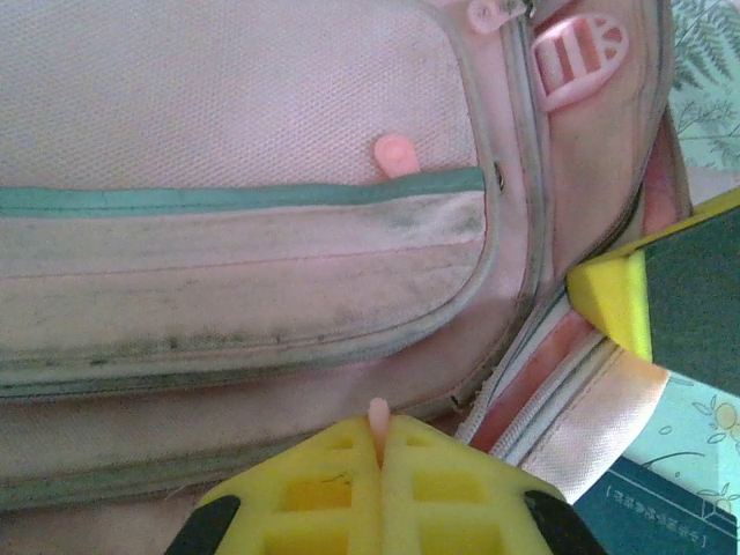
Could you estimate how far the point at column 570, row 162 is from the camera, in cm? 18 cm
From this vantage point, how far off is the point at column 638, row 368, in cm? 15 cm
I want to know how far the point at column 502, row 328 is from the camera. In cm, please. 16 cm
Which one is closer to the lens, the point at column 453, row 537 or the point at column 672, row 516, in this image? The point at column 453, row 537
Does the point at column 692, row 394 lie farther from the camera than the point at column 495, row 105? Yes
I'm wondering how far the point at column 453, row 537 is from the point at column 638, row 368. In cm, please. 12 cm
